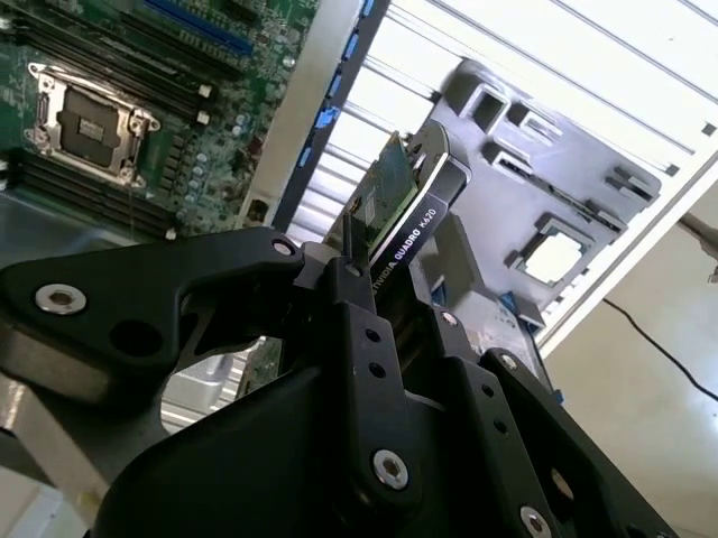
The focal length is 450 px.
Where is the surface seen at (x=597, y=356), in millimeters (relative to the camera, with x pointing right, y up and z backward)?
(878, -327, -1613)

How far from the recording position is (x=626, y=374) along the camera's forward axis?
1.66m

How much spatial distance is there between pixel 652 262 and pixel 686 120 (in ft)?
4.07

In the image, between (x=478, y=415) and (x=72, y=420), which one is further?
(x=478, y=415)

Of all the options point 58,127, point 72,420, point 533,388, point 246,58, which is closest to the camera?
point 72,420

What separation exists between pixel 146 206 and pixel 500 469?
0.40 m

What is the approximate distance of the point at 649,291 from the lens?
1.47m

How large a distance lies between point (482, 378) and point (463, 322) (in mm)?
220

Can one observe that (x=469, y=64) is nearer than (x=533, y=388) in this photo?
No

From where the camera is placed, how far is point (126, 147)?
369 millimetres

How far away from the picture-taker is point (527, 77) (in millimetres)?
358

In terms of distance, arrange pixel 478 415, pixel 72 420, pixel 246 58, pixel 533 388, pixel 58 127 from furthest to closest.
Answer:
pixel 58 127 > pixel 246 58 > pixel 533 388 > pixel 478 415 > pixel 72 420

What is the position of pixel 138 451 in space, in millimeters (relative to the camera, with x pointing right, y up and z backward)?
(-31, -26, -62)

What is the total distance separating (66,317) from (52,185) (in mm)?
408

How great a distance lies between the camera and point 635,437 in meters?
1.85

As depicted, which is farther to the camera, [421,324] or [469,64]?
[469,64]

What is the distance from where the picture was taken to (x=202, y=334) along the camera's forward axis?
0.09m

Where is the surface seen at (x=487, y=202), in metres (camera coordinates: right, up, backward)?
(0.120, 0.061, -0.409)

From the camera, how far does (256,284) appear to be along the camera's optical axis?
0.324ft

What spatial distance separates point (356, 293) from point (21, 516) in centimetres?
142.6

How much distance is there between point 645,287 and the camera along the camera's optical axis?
1463 millimetres

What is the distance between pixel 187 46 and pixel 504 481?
36.2 centimetres

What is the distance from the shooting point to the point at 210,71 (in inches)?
13.35
